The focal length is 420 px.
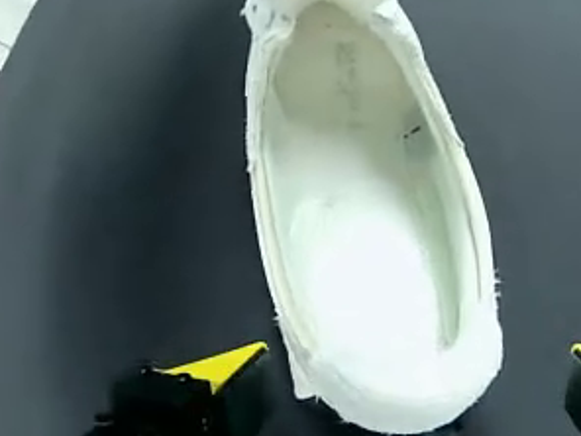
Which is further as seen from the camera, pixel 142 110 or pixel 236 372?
pixel 142 110

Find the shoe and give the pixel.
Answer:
(364, 228)

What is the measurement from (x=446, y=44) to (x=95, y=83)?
27.7 cm

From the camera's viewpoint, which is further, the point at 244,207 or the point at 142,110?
the point at 142,110

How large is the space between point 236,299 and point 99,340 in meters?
0.09

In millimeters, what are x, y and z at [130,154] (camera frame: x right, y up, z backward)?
(-111, 40, -264)

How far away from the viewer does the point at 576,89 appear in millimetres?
234

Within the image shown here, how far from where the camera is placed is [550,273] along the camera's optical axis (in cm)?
19.2

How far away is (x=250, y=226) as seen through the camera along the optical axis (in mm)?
231

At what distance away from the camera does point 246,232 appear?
0.23 meters

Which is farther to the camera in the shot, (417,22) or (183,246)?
(417,22)

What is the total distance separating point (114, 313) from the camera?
8.86 inches

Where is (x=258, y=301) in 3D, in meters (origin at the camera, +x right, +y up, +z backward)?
(-0.018, -0.043, -0.214)

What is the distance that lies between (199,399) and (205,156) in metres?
0.19

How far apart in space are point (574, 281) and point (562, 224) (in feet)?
0.12

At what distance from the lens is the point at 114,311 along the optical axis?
0.739 feet

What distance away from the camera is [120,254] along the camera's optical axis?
0.24m

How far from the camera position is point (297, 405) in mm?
192
